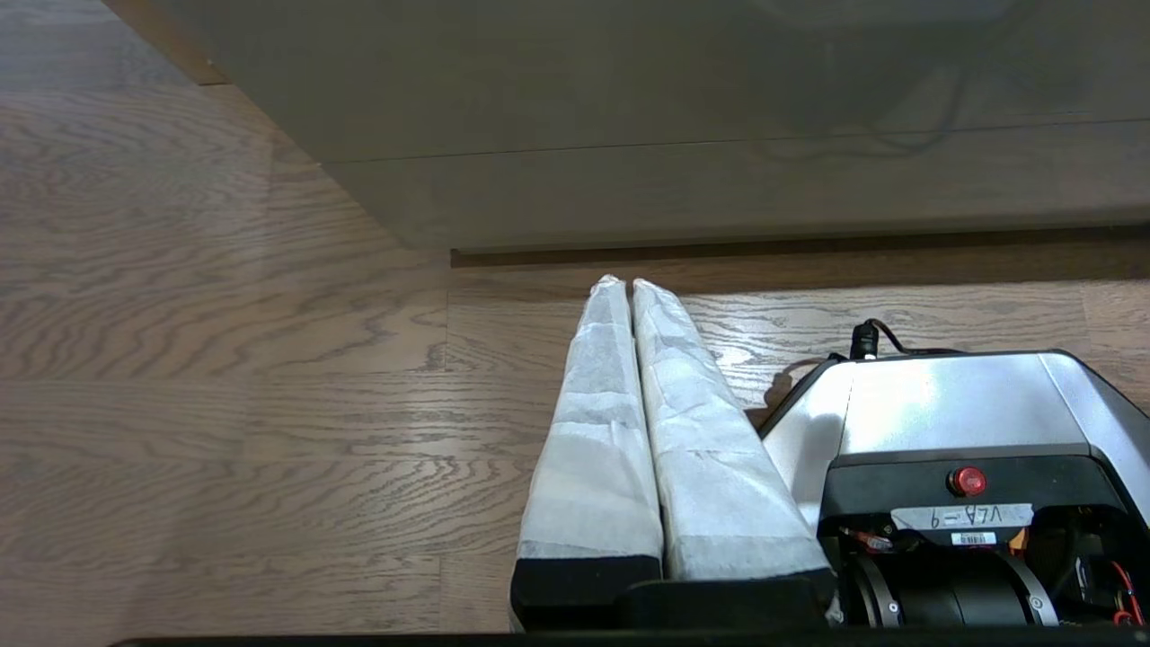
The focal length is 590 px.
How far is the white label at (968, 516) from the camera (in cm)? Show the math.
Actual span: about 13.2 cm
Edges: (892, 519), (1032, 514)
Apparent span = sqrt((1032 - 892)^2 + (519 - 514)^2) = 140 px
Distance = focal length * actual span / apparent span = 590 * 13.2 / 140 = 55.6 cm
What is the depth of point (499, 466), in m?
0.831
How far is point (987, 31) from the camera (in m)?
0.440
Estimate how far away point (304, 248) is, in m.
0.911
